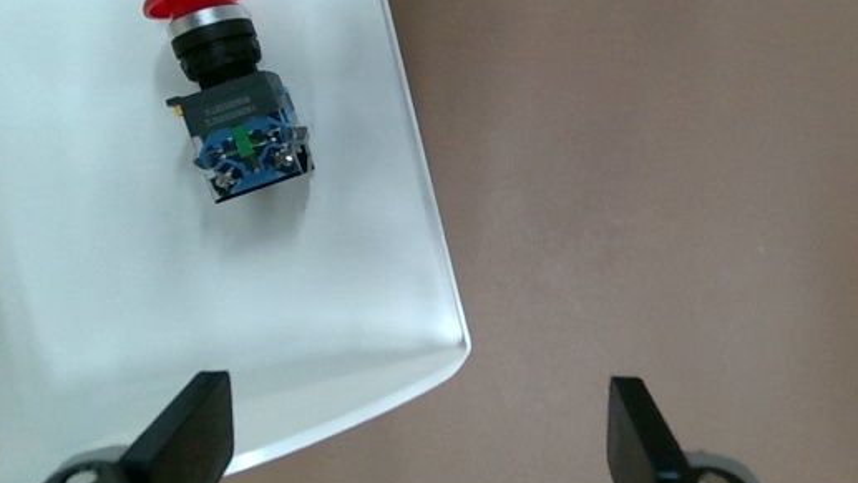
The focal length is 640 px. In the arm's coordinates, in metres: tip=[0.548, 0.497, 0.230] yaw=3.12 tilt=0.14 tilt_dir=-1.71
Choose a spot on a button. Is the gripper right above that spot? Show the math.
Button: pixel (226, 100)
Going straight down, the gripper lands at: (436, 311)
Gap right in the picture ≈ -0.074 m
Gap up in the picture ≈ 0.082 m
Picture right, in the arm's axes = (cos(yaw), sin(yaw)) = (cos(3.12), sin(3.12)) = (-1.000, 0.022)
Picture up, in the arm's axes = (-sin(yaw), cos(yaw)) = (-0.022, -1.000)
Move = gap right × picture right + gap up × picture up = -0.074 × (-1.000, 0.022) + 0.082 × (-0.022, -1.000) = (0.072, -0.084) m
Goal = tip + move = (0.548, 0.497) + (0.072, -0.084) = (0.620, 0.413) m
Length of the move = √(0.072² + (-0.084)²) = 0.111 m
Lined up (within 0.02 m)? 0.111 ≥ 0.02, so no
